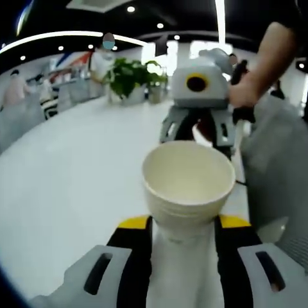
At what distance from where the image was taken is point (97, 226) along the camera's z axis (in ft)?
0.555

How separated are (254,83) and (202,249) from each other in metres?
0.304

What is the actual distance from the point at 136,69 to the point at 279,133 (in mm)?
721

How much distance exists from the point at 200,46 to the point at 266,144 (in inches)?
216.50

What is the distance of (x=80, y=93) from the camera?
6.774 feet

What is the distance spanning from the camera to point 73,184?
0.802ft

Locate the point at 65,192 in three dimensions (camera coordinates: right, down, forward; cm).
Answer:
(-18.1, 7.3, 22.4)

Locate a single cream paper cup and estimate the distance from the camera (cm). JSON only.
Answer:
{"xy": [188, 185], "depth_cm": 13.0}

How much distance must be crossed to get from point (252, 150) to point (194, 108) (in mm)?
231

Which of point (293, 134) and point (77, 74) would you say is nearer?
point (293, 134)

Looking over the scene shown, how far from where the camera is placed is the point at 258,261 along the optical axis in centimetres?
3.5

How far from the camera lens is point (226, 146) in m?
0.144

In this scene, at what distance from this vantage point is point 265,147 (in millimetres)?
241

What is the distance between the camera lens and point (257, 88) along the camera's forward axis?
0.191m

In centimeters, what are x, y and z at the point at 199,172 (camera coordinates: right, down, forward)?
(4.5, 1.8, 12.7)

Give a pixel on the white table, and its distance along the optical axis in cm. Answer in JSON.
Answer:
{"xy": [70, 192], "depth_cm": 22.5}

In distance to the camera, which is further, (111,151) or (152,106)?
(152,106)

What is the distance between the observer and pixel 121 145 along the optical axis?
365 mm
